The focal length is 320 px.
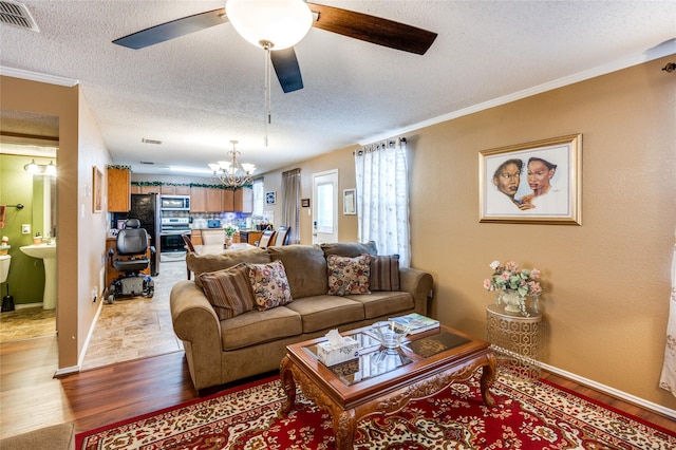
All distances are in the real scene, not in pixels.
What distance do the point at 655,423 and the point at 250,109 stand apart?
4060mm

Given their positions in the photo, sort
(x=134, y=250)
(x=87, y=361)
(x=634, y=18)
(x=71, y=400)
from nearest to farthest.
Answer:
1. (x=634, y=18)
2. (x=71, y=400)
3. (x=87, y=361)
4. (x=134, y=250)

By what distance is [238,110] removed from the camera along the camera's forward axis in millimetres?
3342

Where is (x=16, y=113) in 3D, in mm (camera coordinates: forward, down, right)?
(2545, -888, -2563)

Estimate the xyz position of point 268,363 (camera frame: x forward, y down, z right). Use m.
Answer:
(2.56, 1.12, -0.56)

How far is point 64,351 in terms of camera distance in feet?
8.55

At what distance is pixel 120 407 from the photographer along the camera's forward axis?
2189mm

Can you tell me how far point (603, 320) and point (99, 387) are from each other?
386cm

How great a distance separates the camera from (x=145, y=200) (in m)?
7.21

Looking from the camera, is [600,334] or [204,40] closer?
[204,40]

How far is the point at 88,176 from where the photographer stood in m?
3.14

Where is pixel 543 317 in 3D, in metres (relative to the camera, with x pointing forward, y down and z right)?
(2.78, 0.80, 1.79)

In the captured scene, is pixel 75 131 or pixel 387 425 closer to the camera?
pixel 387 425

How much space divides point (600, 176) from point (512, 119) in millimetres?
891

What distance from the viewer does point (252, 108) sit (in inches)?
129

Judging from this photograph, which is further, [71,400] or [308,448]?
[71,400]

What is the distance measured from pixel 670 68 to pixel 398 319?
2498 millimetres

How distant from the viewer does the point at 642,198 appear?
2.24m

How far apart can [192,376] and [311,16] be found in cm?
245

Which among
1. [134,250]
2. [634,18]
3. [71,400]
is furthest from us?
[134,250]

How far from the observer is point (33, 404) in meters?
2.21

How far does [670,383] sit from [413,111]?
2.92 meters

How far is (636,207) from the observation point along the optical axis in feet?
7.43
